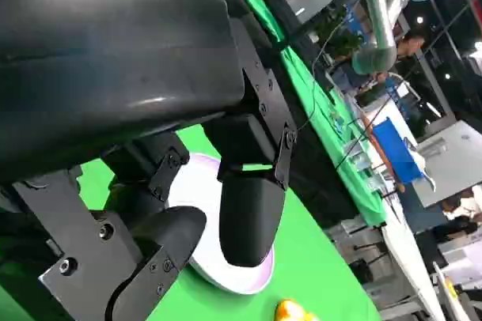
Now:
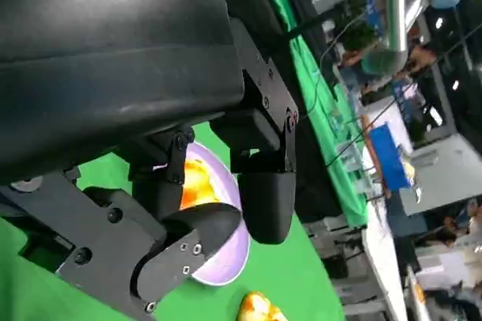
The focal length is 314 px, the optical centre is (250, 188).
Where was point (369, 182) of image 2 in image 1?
[381, 178]
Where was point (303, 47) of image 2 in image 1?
[294, 56]
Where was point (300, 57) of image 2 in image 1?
[293, 66]
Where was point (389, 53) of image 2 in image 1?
[377, 51]
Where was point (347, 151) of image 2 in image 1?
[354, 150]
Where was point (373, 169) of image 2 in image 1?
[383, 166]
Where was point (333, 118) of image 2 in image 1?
[334, 120]
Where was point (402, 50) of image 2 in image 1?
[390, 45]
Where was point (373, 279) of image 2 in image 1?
[402, 276]
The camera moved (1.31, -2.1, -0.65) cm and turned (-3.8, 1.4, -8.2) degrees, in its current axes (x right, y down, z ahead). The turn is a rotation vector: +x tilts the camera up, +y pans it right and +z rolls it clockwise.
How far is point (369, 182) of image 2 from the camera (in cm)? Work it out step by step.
Same point in image 1: (381, 178)
Lens distortion: small
Without the rotation = (381, 178) rotated by (3.8, -1.4, 8.2) degrees = (374, 175)
Shift in y = 175 - 182 = -7 px, too small to triangulate
Depth: about 108.4 cm
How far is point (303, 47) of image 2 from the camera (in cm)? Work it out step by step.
Same point in image 1: (294, 56)
Lens distortion: small
Without the rotation = (294, 56) rotated by (3.8, -1.4, 8.2) degrees = (308, 39)
Shift in y = 39 - 47 = -8 px, too small to triangulate
Depth: about 95.0 cm
